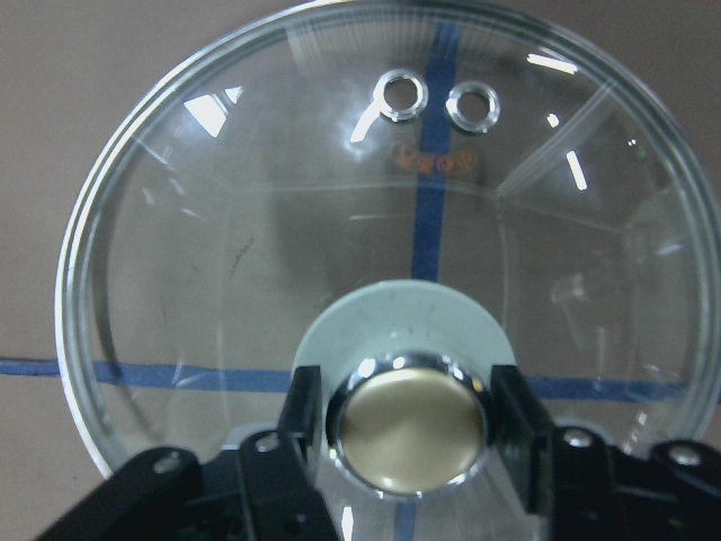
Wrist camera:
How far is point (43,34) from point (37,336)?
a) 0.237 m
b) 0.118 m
b

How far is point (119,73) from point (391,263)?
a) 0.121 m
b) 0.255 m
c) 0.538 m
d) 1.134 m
a

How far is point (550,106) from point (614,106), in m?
0.024 m.

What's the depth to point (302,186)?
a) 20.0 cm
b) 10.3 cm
a

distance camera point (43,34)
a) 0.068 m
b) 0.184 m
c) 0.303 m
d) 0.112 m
b

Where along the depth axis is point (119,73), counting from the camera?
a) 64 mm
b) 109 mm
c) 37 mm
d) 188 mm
d

